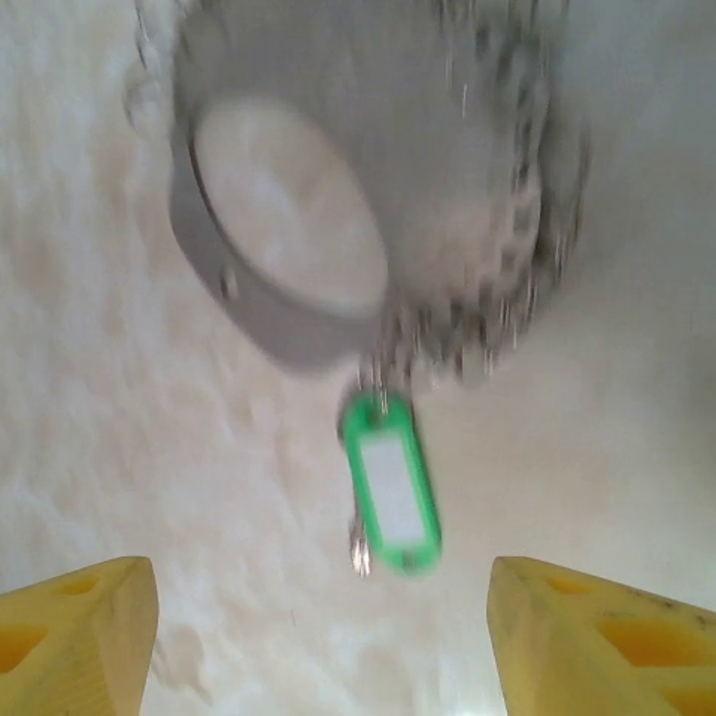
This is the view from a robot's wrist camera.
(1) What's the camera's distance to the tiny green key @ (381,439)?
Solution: roughly 16.6 centimeters
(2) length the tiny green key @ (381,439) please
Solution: roughly 5.2 centimeters
